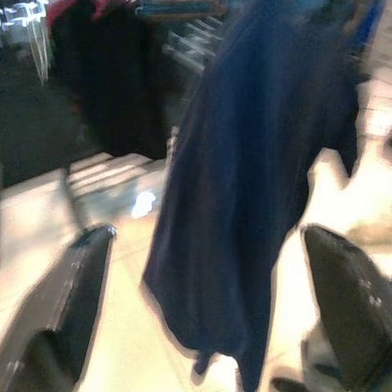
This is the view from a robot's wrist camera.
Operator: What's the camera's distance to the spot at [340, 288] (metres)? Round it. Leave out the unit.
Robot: 0.09
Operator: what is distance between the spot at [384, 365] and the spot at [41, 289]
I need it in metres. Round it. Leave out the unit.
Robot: 0.08
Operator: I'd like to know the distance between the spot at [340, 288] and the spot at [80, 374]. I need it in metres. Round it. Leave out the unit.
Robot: 0.07
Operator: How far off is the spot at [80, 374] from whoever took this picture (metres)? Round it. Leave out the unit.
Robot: 0.08
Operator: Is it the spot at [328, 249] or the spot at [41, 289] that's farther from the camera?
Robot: spot at [328, 249]
